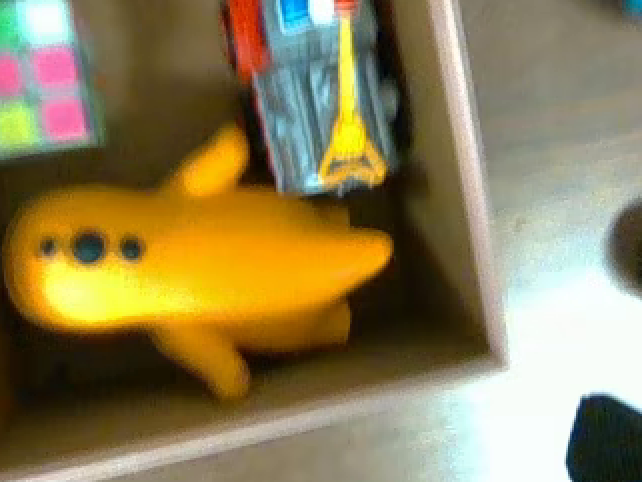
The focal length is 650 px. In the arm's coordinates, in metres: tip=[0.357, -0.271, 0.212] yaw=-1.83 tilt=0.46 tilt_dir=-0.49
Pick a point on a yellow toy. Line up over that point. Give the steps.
Yellow toy: at (215, 263)
Going straight down, the gripper lands at: (222, 286)
Offset right in the picture ≈ -0.003 m
Offset up in the picture ≈ 0.008 m
Picture right, in the arm's axes = (cos(yaw), sin(yaw)) = (cos(-1.83), sin(-1.83)) = (-0.256, -0.967)
Picture up, in the arm's axes = (-sin(yaw), cos(yaw)) = (0.967, -0.256)
Move = offset right × picture right + offset up × picture up = -0.003 × (-0.256, -0.967) + 0.008 × (0.967, -0.256) = (0.009, 0.001) m
Goal = tip + move = (0.357, -0.271) + (0.009, 0.001) = (0.366, -0.270) m
Length of the move = √(0.009² + 0.001²) = 0.009 m
Lined up to begin with (within 0.02 m)? 0.009 < 0.02, so yes
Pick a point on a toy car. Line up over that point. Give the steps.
Toy car: at (299, 19)
Going straight down, the gripper lands at: (222, 286)
Offset right in the picture ≈ 0.027 m
Offset up in the picture ≈ 0.098 m
Picture right, in the arm's axes = (cos(yaw), sin(yaw)) = (cos(-1.83), sin(-1.83)) = (-0.256, -0.967)
Picture up, in the arm's axes = (-sin(yaw), cos(yaw)) = (0.967, -0.256)
Move = offset right × picture right + offset up × picture up = 0.027 × (-0.256, -0.967) + 0.098 × (0.967, -0.256) = (0.088, -0.051) m
Goal = tip + move = (0.357, -0.271) + (0.088, -0.051) = (0.445, -0.322) m
Length of the move = √(0.088² + (-0.051)²) = 0.102 m
Lined up to begin with (within 0.02 m)? 0.102 ≥ 0.02, so no
